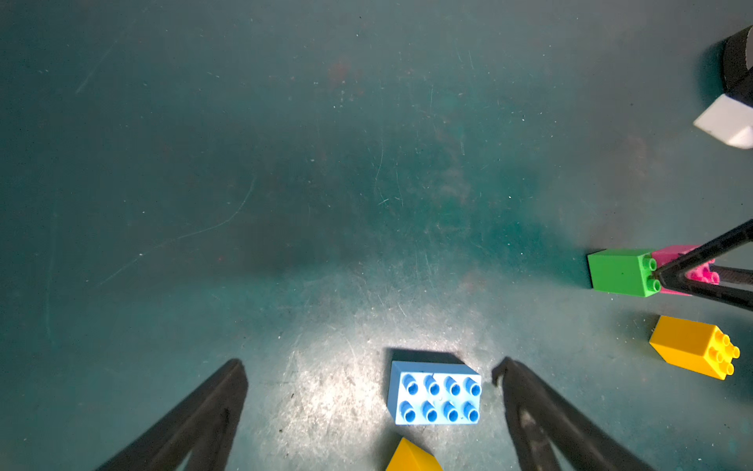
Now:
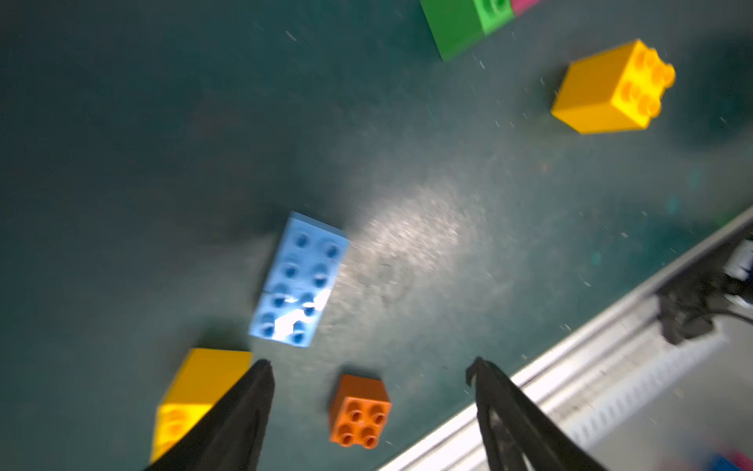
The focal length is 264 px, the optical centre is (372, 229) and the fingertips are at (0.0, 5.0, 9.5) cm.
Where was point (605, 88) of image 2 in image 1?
[696, 345]
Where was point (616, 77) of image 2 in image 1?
[704, 342]
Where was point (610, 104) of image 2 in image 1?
[702, 358]
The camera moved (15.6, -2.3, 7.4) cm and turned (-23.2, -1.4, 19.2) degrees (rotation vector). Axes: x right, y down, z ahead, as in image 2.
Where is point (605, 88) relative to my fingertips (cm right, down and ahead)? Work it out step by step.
Match in image 1: (696, 345)
Lens distortion: small
Without the rotation = (696, 345) rotated by (23.2, 1.4, -19.2) degrees = (712, 122)
Disparity in x = 712 - 605 = 107 px
Pixels from centre = 712 - 372 = 340 px
Depth = (focal length × move right - pixels from centre × move ahead) / disparity = (264 × 15.6 - 340 × 7.4) / 107 = (4118.4 - 2516) / 107 = 1602.4 / 107 = 15.0 cm
Right of the camera ≈ 13.3 cm
Down from the camera ≈ -7.6 cm
Offset = (right, down, depth) - fingertips = (13.3, -7.6, 15.0) - (0.0, 5.0, 9.5) = (13.3, -12.6, 5.5) cm
If I closed now, would that point be between the fingertips? no
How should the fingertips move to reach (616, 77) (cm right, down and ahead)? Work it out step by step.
Match in image 1: (704, 342)
Lens distortion: small
Without the rotation = (704, 342) rotated by (23.2, 1.4, -19.2) degrees = (721, 116)
Disparity in x = 721 - 616 = 105 px
Pixels from centre = 721 - 372 = 349 px
Depth = (focal length × move right - pixels from centre × move ahead) / disparity = (264 × 15.6 - 349 × 7.4) / 105 = (4118.4 - 2582.6) / 105 = 1535.8 / 105 = 14.6 cm
Right of the camera ≈ 13.5 cm
Down from the camera ≈ -7.9 cm
Offset = (right, down, depth) - fingertips = (13.5, -7.9, 14.6) - (0.0, 5.0, 9.5) = (13.5, -12.9, 5.1) cm
If I closed now, would that point be between the fingertips? no
